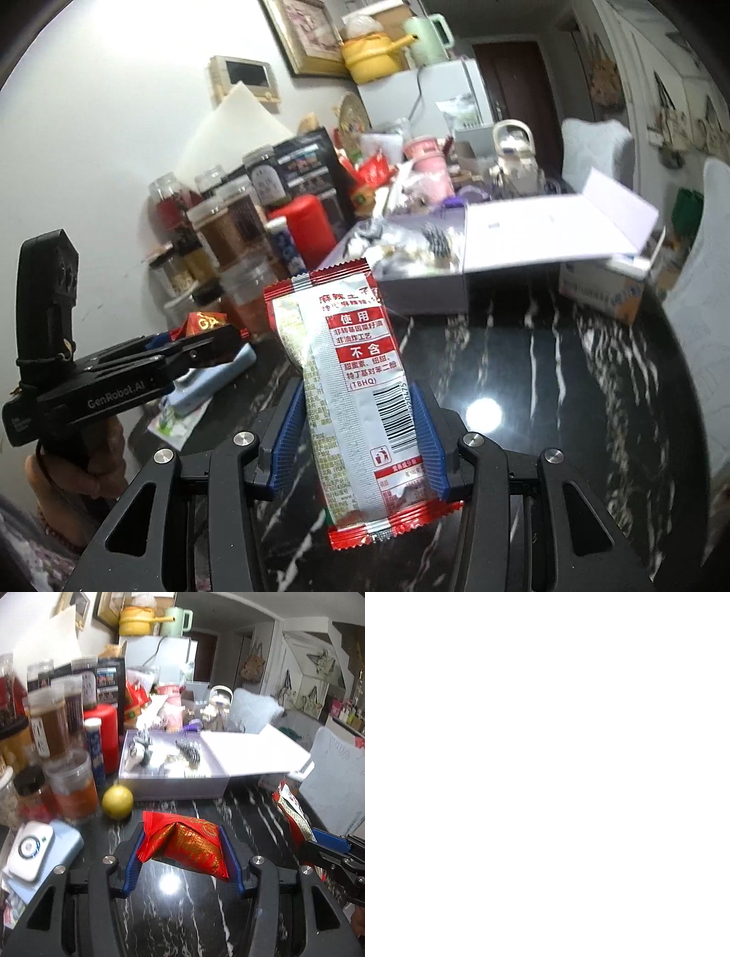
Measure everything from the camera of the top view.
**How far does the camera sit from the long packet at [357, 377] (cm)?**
11.7 centimeters

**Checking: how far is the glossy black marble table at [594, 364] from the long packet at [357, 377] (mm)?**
256 millimeters

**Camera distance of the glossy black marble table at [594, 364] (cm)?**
20.6 centimeters

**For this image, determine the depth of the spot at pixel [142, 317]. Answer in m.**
0.396 meters

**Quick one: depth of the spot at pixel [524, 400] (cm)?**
21.6 centimeters

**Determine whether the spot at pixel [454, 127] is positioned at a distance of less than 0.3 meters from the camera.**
no

